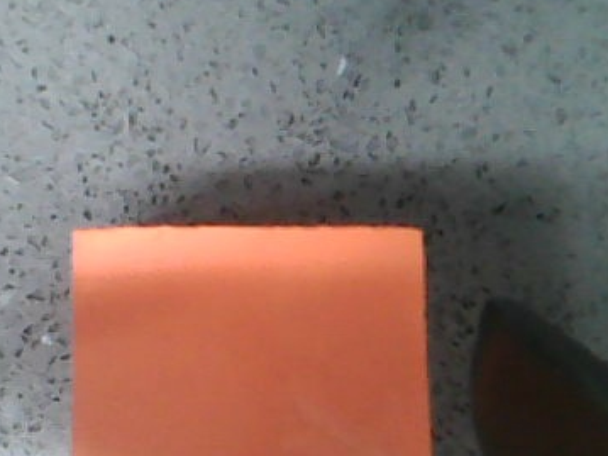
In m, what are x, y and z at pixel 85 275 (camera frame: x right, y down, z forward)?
(-0.036, 0.008, 0.137)

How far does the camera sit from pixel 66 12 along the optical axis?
0.652 ft

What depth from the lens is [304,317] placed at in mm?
141

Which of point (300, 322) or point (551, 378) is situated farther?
point (300, 322)

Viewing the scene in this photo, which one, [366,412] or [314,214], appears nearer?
[366,412]

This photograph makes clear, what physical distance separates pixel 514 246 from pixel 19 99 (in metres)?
0.12

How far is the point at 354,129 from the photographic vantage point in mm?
206

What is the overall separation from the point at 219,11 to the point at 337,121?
0.04 meters

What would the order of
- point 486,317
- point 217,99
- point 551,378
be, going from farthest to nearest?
1. point 217,99
2. point 486,317
3. point 551,378

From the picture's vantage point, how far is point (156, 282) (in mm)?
138

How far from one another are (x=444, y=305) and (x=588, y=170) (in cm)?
4.9

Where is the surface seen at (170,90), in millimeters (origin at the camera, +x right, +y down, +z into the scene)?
(-33, -34, 201)

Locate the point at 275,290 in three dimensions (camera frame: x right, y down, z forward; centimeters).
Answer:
(-0.5, 1.0, 14.1)

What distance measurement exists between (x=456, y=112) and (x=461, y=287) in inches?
1.67

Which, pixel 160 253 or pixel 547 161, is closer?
pixel 160 253

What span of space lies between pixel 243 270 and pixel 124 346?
0.076ft

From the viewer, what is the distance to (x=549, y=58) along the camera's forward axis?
0.704 feet

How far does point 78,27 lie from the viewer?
199 mm

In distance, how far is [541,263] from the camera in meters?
0.21

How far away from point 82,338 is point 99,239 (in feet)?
0.05

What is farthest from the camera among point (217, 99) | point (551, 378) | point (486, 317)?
point (217, 99)

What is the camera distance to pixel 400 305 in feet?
0.47

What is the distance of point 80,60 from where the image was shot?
19.8 cm
